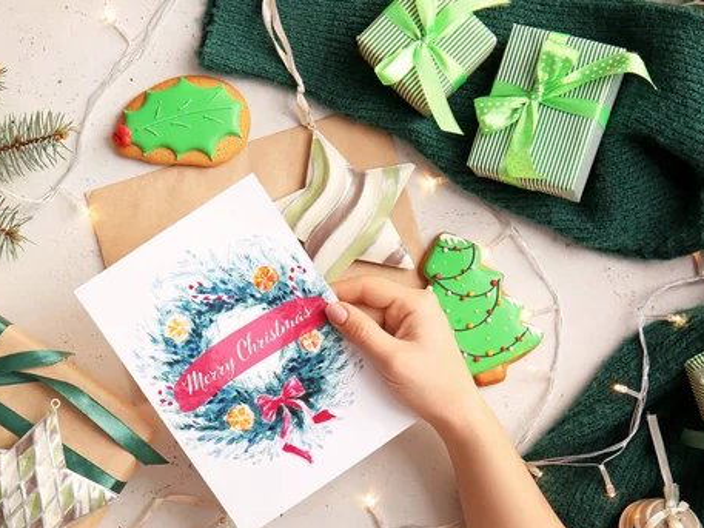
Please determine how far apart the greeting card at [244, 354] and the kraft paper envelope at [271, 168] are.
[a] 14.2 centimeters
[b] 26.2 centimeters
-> a
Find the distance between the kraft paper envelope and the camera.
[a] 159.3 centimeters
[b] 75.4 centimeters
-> b
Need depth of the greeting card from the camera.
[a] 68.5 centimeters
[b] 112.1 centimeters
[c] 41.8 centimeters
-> a
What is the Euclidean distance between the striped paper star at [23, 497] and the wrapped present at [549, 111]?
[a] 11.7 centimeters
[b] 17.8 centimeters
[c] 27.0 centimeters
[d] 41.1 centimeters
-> d
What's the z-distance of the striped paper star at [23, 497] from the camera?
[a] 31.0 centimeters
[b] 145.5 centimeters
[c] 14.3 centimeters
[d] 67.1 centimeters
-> d
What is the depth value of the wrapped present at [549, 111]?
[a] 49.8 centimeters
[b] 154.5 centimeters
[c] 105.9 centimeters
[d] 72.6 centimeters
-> d
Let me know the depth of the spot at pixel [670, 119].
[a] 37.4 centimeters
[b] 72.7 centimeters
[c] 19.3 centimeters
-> b
